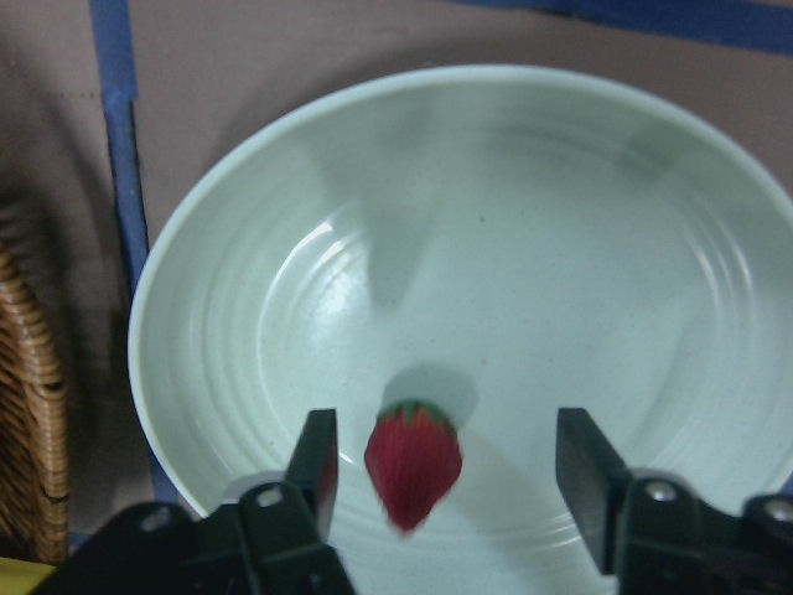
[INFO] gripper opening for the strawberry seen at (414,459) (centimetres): 3.0
